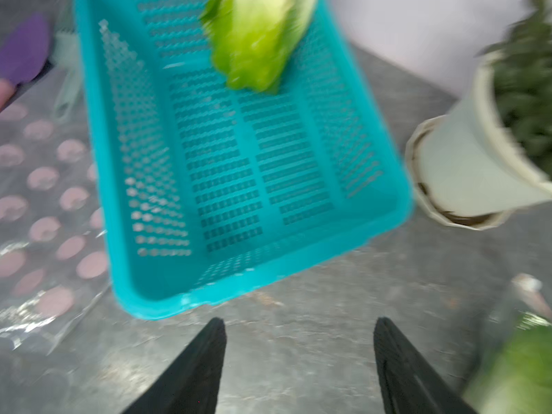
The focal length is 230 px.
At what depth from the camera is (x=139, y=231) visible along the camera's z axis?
21.6 cm

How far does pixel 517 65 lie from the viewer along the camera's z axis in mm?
178

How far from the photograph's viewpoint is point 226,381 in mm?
267

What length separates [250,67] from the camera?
289mm

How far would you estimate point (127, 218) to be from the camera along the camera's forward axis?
0.684 ft

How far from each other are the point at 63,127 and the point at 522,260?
2.152 ft

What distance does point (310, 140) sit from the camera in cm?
33.4

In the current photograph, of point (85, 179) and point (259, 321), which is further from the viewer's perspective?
point (85, 179)

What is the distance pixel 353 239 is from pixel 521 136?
17.0 centimetres

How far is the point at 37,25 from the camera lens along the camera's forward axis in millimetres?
371

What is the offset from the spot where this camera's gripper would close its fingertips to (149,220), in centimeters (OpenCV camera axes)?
(-12.8, -3.6, 13.7)

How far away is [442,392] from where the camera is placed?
57 millimetres

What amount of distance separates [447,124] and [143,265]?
1.121 ft

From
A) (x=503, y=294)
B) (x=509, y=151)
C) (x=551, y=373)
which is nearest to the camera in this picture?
(x=509, y=151)

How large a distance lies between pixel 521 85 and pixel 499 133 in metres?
0.041

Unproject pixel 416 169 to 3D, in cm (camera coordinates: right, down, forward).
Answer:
(20.4, -5.1, 31.6)

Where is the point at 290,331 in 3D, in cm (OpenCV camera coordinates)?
(1.9, 13.7, 27.8)

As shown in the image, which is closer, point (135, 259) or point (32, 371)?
point (135, 259)

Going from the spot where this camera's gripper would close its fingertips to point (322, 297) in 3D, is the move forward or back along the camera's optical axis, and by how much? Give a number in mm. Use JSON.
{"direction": "forward", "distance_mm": 192}

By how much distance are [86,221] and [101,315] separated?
105 mm

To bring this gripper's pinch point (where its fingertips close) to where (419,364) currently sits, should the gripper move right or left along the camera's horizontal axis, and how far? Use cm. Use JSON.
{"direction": "right", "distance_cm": 3.3}

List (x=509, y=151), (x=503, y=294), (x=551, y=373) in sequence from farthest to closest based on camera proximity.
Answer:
(x=503, y=294)
(x=551, y=373)
(x=509, y=151)

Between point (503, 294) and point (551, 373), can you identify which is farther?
point (503, 294)

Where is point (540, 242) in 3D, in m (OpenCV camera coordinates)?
(0.389, 0.049, 0.305)

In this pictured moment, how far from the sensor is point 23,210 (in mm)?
309

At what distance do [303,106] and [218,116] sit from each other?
0.409 ft

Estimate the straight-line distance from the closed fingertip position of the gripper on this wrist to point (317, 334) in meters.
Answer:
0.209
